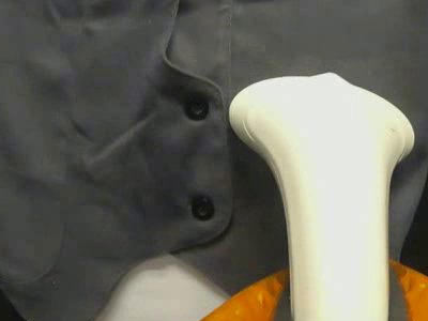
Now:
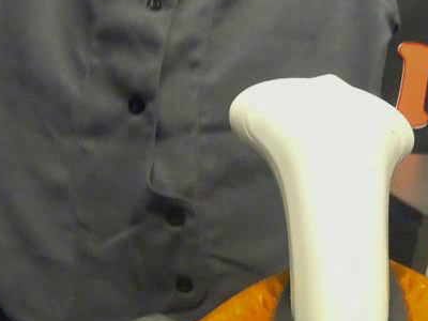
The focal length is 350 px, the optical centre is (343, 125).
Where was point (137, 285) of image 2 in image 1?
[142, 211]
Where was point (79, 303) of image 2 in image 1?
[69, 233]
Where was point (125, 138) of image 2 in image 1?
[141, 12]
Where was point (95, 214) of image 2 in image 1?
[96, 110]
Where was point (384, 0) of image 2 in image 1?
out of view
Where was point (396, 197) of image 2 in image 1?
out of view
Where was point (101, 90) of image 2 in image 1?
out of view
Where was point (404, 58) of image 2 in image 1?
out of view
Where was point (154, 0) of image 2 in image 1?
out of view
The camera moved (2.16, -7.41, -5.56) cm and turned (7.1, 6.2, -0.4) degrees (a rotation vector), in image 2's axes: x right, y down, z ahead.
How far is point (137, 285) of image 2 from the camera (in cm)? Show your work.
Match in image 1: (142, 211)
Lens distortion: too large to triangulate
Depth ≈ 23.2 cm
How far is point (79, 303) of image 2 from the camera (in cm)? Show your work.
Match in image 1: (69, 233)
Lens distortion: too large to triangulate
Depth ≈ 20.2 cm
